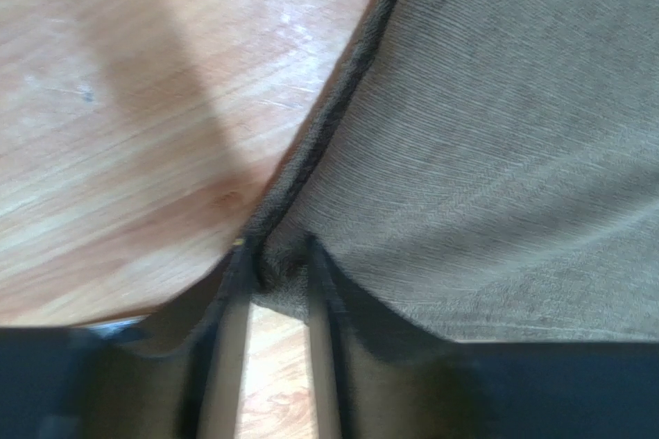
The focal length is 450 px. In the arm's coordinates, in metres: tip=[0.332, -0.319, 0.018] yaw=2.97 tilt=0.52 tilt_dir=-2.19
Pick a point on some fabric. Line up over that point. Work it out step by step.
Fabric: at (497, 181)
Going straight down, the gripper lands at: (275, 244)
Offset right in the picture ≈ 0.081 m
Offset up in the picture ≈ 0.017 m
Picture right, in the arm's axes = (cos(yaw), sin(yaw)) = (cos(2.97), sin(2.97)) = (-0.985, 0.171)
Picture up, in the arm's axes = (-sin(yaw), cos(yaw)) = (-0.171, -0.985)
Move = offset right · picture right + offset up · picture up = 0.081 · (-0.985, 0.171) + 0.017 · (-0.171, -0.985) = (-0.083, -0.003) m
Target = tip + move = (0.332, -0.319) + (-0.083, -0.003) = (0.249, -0.322) m
Distance to move = √((-0.083)² + (-0.003)²) = 0.083 m
Lined up before the move (within 0.02 m)? 0.083 ≥ 0.02, so no
